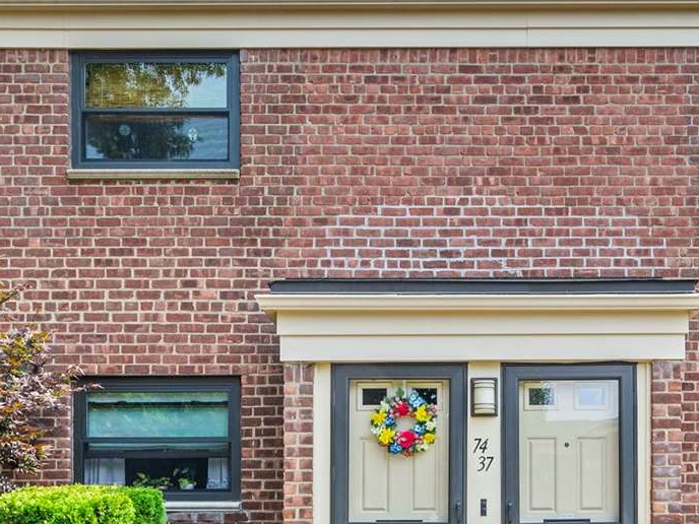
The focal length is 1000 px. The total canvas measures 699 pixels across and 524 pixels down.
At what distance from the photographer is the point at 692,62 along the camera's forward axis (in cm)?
843

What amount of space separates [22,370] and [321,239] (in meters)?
2.59

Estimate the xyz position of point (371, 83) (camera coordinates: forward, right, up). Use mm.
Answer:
(8572, 199, 1500)

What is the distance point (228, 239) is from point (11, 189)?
186 centimetres

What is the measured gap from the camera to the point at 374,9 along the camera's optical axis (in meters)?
8.53

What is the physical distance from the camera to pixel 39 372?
797cm

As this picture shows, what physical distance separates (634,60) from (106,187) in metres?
4.59

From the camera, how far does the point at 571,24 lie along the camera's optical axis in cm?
848

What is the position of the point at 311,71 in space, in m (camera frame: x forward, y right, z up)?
(8.59, -0.31, 1.60)

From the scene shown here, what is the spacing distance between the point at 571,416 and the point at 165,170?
3.91 metres

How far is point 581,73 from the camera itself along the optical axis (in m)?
8.48

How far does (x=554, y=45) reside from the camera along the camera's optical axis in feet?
27.9

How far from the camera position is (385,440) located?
757cm

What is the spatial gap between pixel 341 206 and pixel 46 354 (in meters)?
2.73

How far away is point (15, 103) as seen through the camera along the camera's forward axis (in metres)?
8.66

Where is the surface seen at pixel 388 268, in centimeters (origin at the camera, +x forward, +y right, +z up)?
(833, 34, -6)

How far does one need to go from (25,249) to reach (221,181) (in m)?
1.72

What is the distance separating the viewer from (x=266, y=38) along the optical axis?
8.59 metres
